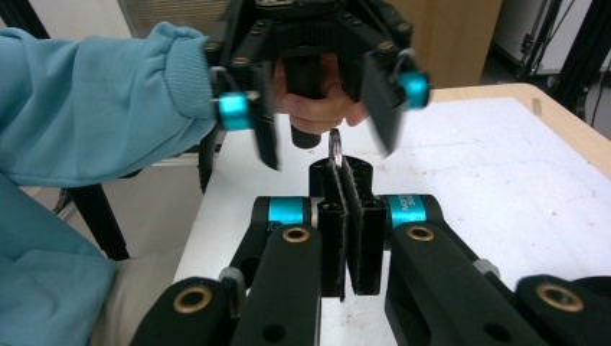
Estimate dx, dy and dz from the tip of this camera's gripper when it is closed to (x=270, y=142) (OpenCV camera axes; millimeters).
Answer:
(-25, -21, 32)

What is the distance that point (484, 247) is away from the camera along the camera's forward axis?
318 mm

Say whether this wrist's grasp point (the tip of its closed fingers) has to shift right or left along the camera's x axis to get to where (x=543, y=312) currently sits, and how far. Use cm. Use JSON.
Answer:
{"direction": "right", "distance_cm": 3.0}

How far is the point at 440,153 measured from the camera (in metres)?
0.444

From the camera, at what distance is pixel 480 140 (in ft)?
1.510

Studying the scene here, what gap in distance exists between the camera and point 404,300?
2.86 inches

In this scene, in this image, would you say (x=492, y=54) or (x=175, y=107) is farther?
(x=492, y=54)

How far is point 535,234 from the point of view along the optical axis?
0.325 m

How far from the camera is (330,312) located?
0.280 metres

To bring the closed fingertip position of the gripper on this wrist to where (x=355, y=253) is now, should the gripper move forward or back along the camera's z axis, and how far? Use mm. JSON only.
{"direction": "back", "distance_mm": 26}

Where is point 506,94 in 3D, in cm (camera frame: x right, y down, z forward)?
(38.7, -15.0, 59.8)

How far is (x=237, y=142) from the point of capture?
1.690ft

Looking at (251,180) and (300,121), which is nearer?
(300,121)

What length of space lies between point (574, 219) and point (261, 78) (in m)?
0.378

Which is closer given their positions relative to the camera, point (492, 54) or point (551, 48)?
point (551, 48)

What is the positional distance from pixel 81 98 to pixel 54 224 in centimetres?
22.3

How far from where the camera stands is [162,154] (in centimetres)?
32.2

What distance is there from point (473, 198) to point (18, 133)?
1.616 feet

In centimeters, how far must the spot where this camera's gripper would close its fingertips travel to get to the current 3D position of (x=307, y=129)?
12.5

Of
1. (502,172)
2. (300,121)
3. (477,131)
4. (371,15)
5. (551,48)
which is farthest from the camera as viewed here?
(551,48)

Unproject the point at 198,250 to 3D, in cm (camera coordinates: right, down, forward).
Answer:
(-12.0, 8.7, 34.9)

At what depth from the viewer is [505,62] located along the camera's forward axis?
2134 millimetres

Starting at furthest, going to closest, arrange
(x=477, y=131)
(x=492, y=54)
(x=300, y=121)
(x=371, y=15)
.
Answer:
(x=492, y=54) → (x=477, y=131) → (x=300, y=121) → (x=371, y=15)

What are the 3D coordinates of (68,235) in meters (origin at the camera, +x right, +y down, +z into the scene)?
(-0.340, 0.091, 0.446)

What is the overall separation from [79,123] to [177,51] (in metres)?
0.129

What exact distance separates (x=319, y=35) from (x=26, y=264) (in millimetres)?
457

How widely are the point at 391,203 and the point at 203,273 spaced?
11.25 inches
